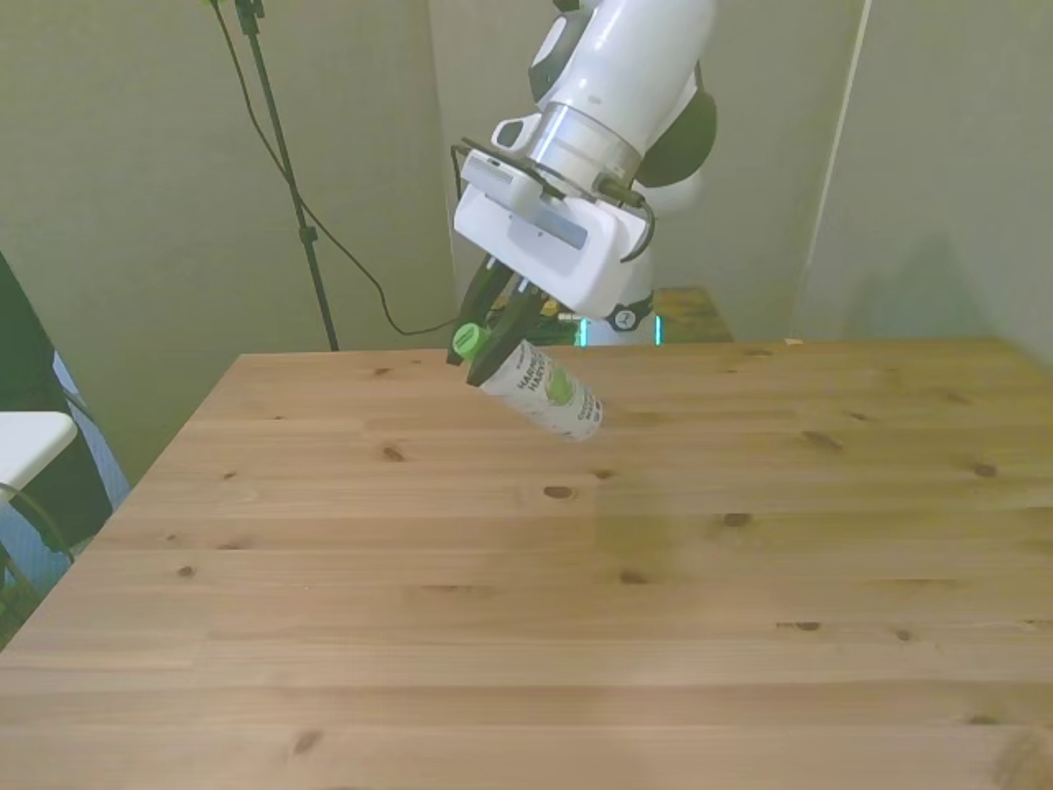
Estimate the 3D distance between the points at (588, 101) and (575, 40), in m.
0.074
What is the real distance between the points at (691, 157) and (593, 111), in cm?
14.8
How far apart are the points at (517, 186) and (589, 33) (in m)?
0.124
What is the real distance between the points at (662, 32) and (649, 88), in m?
0.037
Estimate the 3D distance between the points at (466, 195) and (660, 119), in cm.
18.2
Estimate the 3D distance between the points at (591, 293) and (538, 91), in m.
0.214
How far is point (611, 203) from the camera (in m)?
0.479
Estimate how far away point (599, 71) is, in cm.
46.9
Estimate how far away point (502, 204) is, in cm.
54.5
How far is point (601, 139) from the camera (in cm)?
47.4
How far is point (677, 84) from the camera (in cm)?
47.9
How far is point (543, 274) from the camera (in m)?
0.489
